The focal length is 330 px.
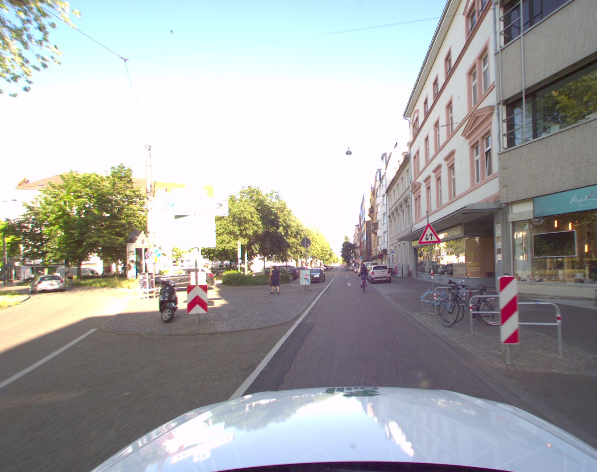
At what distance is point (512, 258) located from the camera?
11.5 metres

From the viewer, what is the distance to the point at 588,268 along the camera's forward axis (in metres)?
10.4

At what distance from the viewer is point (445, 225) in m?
17.7

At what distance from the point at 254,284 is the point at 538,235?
20.5m

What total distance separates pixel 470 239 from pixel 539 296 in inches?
257

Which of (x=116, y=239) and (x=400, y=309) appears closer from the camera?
(x=400, y=309)

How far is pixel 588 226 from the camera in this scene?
11119mm

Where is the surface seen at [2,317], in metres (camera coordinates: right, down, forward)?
(-10.47, 2.97, 13.36)

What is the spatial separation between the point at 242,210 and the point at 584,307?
1036 inches

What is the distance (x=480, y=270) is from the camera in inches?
637

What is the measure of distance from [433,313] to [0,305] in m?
18.9

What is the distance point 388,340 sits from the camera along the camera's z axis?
6.40m

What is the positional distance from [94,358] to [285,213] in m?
35.0

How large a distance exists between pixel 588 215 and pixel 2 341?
59.9ft

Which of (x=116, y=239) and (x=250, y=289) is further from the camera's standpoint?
(x=116, y=239)

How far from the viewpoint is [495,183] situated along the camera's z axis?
1321cm

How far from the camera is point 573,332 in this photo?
220 inches

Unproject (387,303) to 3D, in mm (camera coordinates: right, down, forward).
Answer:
(3826, 2808, 13203)

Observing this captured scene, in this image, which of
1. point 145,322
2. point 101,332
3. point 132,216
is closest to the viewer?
point 101,332

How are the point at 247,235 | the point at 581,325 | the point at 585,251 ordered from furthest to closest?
the point at 247,235, the point at 585,251, the point at 581,325

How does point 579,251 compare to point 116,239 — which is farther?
point 116,239

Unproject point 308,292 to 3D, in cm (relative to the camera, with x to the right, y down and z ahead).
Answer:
(71, 322, 1861)

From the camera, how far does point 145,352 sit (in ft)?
20.6
